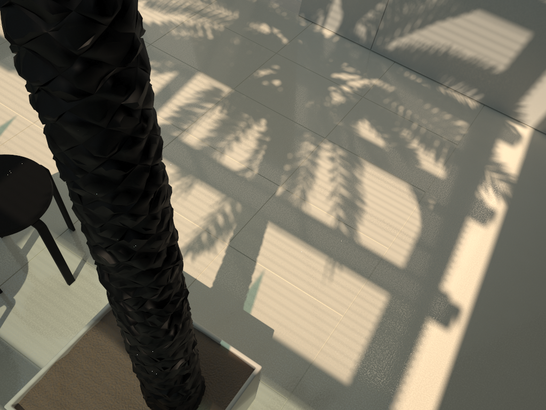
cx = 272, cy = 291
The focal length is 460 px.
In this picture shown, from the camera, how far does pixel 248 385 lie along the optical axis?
8.77 feet

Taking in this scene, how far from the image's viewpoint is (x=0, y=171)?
3.10m

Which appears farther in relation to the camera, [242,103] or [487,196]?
[242,103]

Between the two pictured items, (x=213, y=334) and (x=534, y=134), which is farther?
(x=534, y=134)

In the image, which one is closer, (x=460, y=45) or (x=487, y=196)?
(x=487, y=196)

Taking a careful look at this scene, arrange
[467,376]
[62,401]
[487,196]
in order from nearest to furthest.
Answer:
[62,401], [467,376], [487,196]

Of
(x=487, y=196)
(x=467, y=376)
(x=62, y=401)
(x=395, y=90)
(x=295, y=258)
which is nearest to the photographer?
(x=62, y=401)

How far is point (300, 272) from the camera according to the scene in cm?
385

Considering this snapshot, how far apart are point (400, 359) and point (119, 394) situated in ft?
6.78

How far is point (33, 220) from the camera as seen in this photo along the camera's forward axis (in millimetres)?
2949

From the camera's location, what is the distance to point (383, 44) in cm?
537

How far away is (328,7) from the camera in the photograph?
5.45m

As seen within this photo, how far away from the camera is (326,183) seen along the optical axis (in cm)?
437

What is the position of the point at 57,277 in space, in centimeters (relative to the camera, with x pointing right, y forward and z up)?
(-168, 361, 11)

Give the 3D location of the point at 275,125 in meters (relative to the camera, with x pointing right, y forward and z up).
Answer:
(0.02, 4.69, 1.67)

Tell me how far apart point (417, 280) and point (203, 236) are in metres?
1.85

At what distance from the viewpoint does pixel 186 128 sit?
4553 mm

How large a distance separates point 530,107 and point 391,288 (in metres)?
2.85

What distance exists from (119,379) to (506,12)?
4.97 m

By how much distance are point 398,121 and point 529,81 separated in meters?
1.40

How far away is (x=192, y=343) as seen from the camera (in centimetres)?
196

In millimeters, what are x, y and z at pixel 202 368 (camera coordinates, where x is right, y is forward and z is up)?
(-411, 2722, -450)

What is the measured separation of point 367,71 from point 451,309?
3.04 metres
